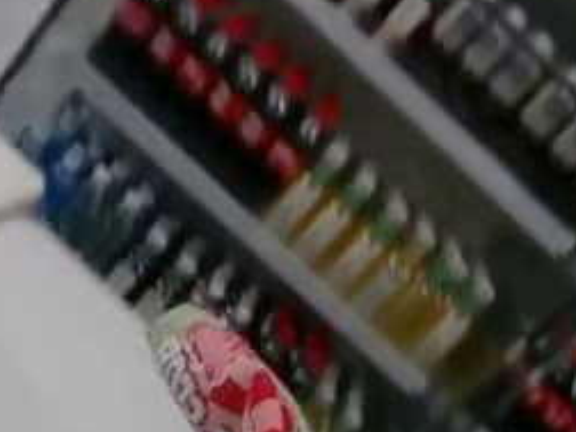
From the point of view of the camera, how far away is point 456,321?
139.9 centimetres

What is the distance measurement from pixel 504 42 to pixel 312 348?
64.1cm

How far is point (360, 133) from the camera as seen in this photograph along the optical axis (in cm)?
163.2

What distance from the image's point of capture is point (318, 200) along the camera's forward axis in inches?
53.99

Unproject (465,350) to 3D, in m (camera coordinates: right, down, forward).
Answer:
(0.318, 0.247, 1.389)

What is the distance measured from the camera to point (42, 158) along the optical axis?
137.6 cm

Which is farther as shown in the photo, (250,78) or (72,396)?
(250,78)

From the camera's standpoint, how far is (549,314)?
1.28 m

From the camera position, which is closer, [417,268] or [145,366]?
[145,366]

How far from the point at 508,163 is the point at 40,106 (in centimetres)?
87.1

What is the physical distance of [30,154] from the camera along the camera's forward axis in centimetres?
136.8

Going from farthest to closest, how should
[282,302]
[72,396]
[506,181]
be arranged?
[282,302]
[506,181]
[72,396]

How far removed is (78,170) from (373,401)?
2.410ft

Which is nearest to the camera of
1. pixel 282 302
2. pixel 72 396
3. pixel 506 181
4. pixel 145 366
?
pixel 72 396

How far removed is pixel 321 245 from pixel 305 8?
41.0 centimetres

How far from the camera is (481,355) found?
4.369ft

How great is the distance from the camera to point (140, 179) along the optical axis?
150.9 cm

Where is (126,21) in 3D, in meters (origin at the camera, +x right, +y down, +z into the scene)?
(-0.284, -0.336, 1.320)

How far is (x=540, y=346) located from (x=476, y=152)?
0.34 meters

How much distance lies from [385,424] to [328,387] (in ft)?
0.42

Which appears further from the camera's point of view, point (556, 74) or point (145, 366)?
point (556, 74)

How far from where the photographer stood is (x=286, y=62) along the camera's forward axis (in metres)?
1.43

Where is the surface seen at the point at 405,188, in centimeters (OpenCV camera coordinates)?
(24.6, -5.5, 165.7)
